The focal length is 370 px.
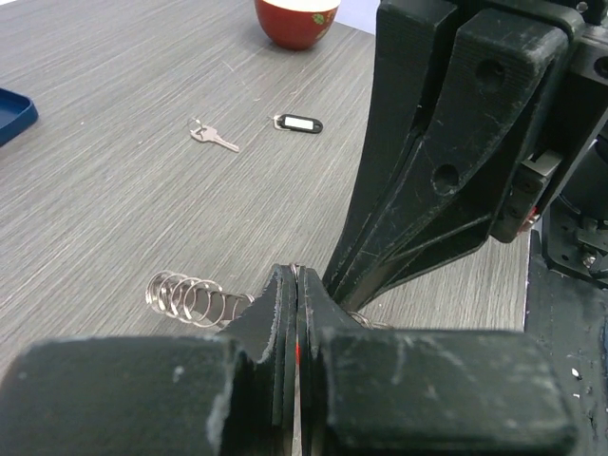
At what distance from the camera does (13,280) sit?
0.249m

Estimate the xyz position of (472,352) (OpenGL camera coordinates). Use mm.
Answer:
(15, -11, -33)

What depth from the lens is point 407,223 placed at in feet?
0.421

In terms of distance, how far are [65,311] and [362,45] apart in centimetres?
52.0

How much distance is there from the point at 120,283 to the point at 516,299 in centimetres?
30.1

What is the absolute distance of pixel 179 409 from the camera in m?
0.030

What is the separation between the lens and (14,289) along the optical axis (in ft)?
0.803

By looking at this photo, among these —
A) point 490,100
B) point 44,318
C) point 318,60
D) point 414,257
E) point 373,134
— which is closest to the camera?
point 490,100

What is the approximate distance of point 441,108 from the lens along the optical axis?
0.108m

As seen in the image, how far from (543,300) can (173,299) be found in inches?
11.33

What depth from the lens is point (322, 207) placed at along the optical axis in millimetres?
331

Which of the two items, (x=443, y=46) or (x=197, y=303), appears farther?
(x=197, y=303)

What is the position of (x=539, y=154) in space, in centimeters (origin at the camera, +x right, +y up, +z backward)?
(8.0, 2.6, -12.7)

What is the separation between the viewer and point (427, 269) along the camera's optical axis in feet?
0.544

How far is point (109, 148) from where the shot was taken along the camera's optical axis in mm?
341

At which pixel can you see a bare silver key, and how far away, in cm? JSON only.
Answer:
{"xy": [216, 137], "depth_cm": 37.1}

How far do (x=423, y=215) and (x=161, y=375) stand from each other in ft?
0.351

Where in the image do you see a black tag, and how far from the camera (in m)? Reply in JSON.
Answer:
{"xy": [299, 123], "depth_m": 0.400}

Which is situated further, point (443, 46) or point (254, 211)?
point (254, 211)
